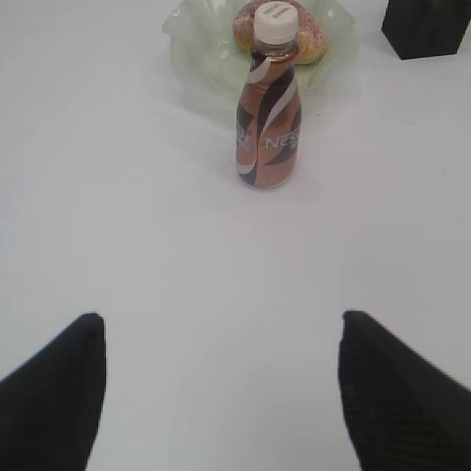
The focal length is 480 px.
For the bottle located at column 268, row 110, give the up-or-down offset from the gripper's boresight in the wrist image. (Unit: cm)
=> Up: 1.4 centimetres.
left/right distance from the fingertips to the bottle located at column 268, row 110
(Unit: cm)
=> Right: 4.1 centimetres.
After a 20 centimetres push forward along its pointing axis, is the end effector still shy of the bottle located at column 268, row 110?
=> Yes.
